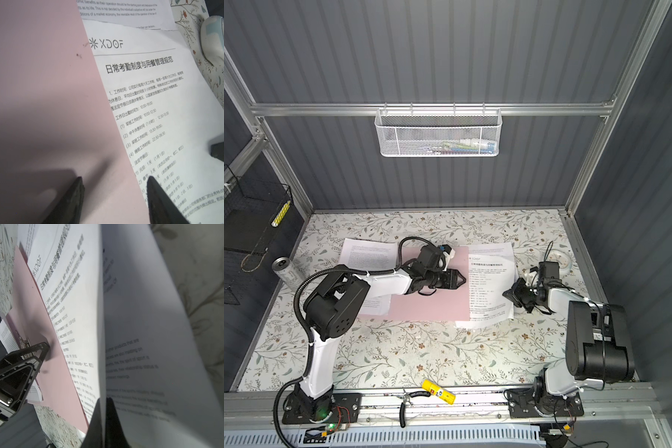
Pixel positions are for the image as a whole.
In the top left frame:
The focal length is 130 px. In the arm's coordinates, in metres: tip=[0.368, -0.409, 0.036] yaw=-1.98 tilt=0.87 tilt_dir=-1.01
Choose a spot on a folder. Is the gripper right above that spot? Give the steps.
Folder: at (12, 97)
Spot straight below the gripper: (103, 180)
Error right in the image ≈ -0.067 m
Error up in the image ≈ 0.055 m
Image right, in the arm's axes = (cos(yaw), sin(yaw)) = (cos(-1.98), sin(-1.98)) = (-0.398, -0.917)
Image up, in the arm's axes = (-sin(yaw), cos(yaw)) = (0.917, -0.398)
Move = error right × image right + error up × image up = -0.067 × (-0.398, -0.917) + 0.055 × (0.917, -0.398) = (0.077, 0.040) m
New position = tip + move = (0.368, -0.409) + (0.077, 0.040) = (0.445, -0.369) m
Length of the move = √(0.077² + 0.040²) = 0.087 m
Lined up (within 0.02 m)? 0.087 ≥ 0.02, so no
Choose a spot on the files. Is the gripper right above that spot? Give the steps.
Files: at (158, 116)
Spot straight below the gripper: (103, 180)
Error right in the image ≈ 0.077 m
Error up in the image ≈ 0.058 m
Image right, in the arm's axes = (cos(yaw), sin(yaw)) = (cos(-1.98), sin(-1.98)) = (-0.398, -0.917)
Image up, in the arm's axes = (-sin(yaw), cos(yaw)) = (0.917, -0.398)
Move = error right × image right + error up × image up = 0.077 × (-0.398, -0.917) + 0.058 × (0.917, -0.398) = (0.023, -0.094) m
New position = tip + move = (0.368, -0.409) + (0.023, -0.094) = (0.391, -0.503) m
Length of the move = √(0.023² + (-0.094)²) = 0.097 m
Lined up (within 0.02 m)? 0.097 ≥ 0.02, so no
